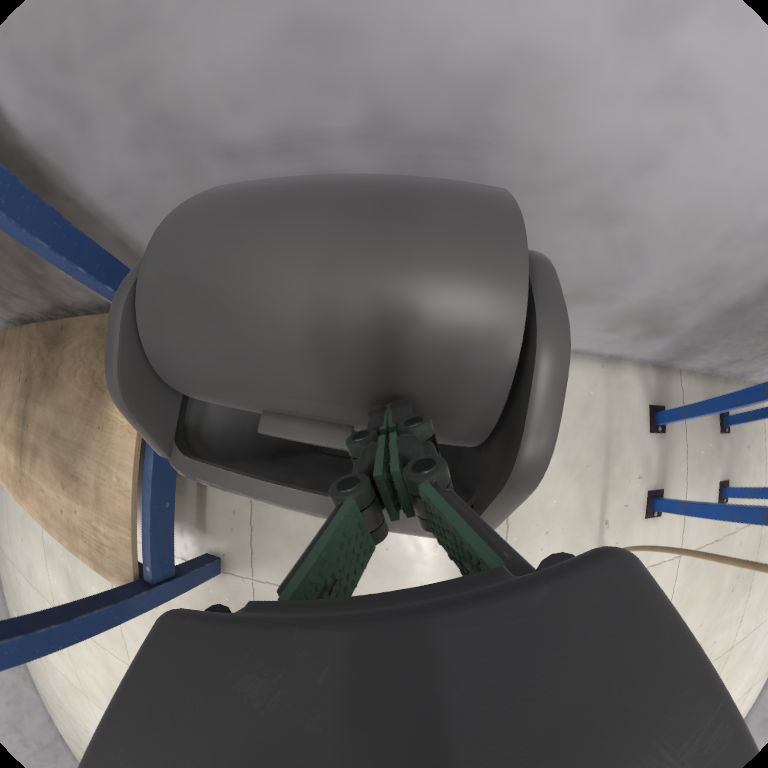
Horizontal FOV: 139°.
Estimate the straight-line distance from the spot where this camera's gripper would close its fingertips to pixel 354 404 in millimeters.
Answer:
37

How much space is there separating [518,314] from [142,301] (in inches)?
9.69

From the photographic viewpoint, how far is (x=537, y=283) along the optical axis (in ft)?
0.509

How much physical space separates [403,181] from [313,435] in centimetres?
19.3

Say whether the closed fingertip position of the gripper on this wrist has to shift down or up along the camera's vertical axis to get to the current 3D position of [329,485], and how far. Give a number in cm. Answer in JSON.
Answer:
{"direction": "down", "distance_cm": 8.0}

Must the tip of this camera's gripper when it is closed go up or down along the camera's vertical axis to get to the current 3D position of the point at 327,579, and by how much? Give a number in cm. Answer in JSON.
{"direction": "down", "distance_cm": 2.8}

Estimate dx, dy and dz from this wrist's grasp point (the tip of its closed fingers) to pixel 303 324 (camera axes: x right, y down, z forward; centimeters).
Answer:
(-4.9, -6.0, -0.2)

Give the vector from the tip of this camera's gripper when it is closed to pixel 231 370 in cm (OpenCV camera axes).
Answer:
(-10.6, -3.6, 2.4)

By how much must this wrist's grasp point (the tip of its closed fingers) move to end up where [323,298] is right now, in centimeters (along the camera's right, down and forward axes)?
(-3.7, -7.2, -0.8)

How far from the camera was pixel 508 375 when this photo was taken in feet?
0.524

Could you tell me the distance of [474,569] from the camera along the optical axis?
0.069 metres

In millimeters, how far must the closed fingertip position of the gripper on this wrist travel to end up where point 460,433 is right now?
55

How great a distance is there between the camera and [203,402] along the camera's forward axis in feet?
1.014

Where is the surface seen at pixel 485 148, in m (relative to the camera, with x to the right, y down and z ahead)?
(0.085, -0.197, 0.205)

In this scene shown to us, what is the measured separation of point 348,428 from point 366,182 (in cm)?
17.4

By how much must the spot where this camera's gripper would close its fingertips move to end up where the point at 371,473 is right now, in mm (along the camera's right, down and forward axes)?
(-10, 8, -46)

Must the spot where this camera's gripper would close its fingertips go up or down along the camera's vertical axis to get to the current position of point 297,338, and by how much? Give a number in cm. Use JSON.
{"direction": "up", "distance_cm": 5.3}

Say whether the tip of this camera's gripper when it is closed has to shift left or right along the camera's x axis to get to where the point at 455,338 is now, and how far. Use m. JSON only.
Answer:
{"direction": "right", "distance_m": 0.031}

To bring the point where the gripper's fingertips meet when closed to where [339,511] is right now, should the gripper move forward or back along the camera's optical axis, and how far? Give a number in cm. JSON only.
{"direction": "back", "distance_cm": 7.2}

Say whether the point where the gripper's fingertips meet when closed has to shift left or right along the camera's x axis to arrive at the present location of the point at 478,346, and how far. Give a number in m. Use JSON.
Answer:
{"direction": "right", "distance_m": 0.043}
